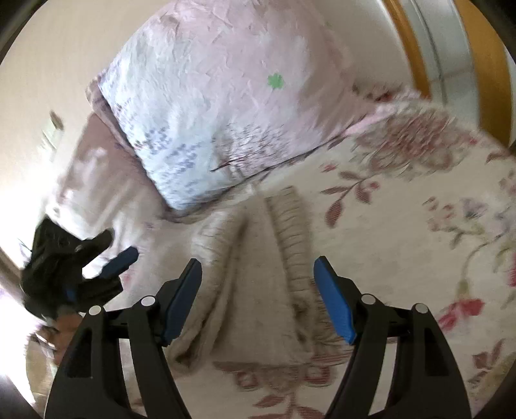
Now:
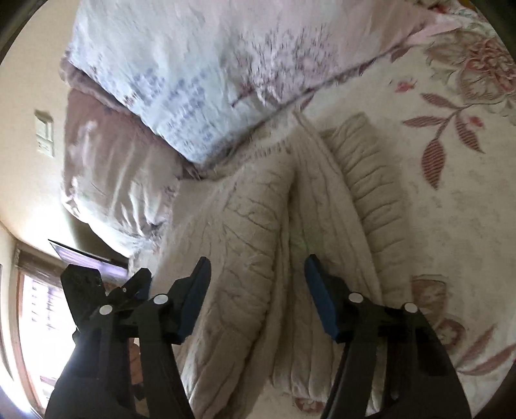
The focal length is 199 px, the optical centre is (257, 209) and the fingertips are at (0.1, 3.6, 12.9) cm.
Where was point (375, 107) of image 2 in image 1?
[305, 182]
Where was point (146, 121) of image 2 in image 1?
[147, 166]
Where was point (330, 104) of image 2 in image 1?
[278, 180]
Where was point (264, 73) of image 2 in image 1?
[238, 153]
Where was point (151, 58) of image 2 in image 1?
[166, 120]
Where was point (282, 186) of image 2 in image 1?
[237, 224]
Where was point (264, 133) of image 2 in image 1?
[230, 196]
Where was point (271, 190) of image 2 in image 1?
[230, 224]
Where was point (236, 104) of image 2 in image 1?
[215, 171]
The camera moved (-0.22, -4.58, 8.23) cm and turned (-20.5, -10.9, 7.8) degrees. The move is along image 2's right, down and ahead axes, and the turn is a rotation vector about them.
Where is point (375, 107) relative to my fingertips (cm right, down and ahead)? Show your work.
Match in image 1: (305, 182)
Lens distortion: too large to triangulate
Estimated depth ~ 13.4 cm
Right of the camera ~ 10.3 cm
Down from the camera ~ -8.9 cm
Offset = (right, down, depth) - fingertips = (10.3, -8.9, 13.4) - (0.1, 3.6, 12.9) = (10.2, -12.5, 0.5) cm
Would closing now pinch that exact spot? no
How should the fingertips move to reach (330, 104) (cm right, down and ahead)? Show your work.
Match in image 1: (278, 180)
Lens distortion: too large to triangulate
Estimated depth ~ 17.3 cm
Right of the camera ~ 7.5 cm
Down from the camera ~ -10.8 cm
Offset = (right, down, depth) - fingertips = (7.5, -10.8, 17.3) - (0.1, 3.6, 12.9) = (7.4, -14.4, 4.4) cm
Would closing now pinch that exact spot? no
